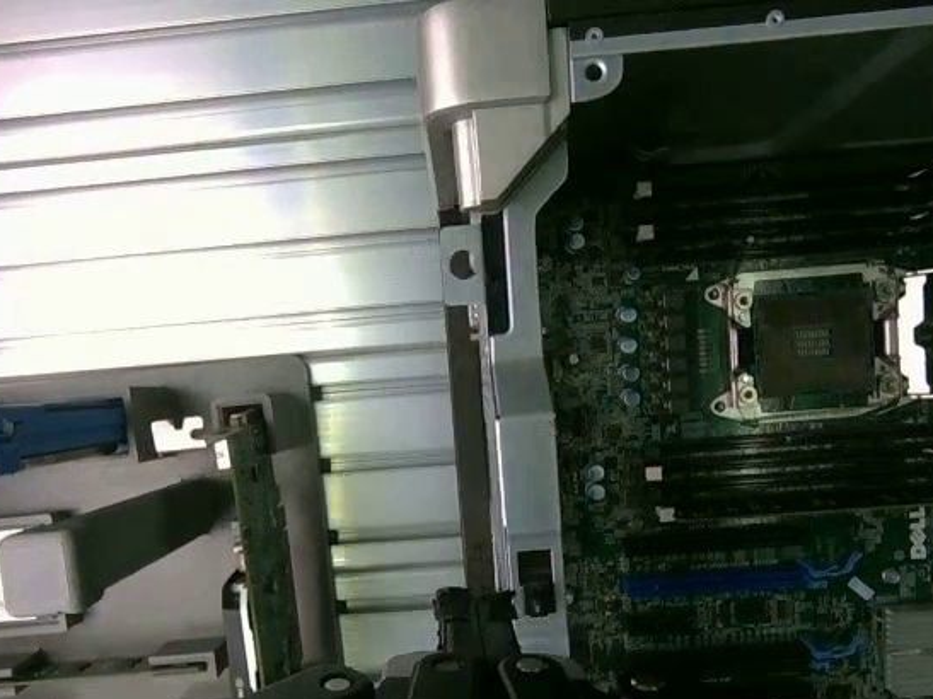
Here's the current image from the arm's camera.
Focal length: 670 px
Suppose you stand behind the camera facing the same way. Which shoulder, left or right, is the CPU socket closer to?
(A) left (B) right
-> B
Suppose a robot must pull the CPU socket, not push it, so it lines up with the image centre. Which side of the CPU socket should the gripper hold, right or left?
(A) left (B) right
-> A
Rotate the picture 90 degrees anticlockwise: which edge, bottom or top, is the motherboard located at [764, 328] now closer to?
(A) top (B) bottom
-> A
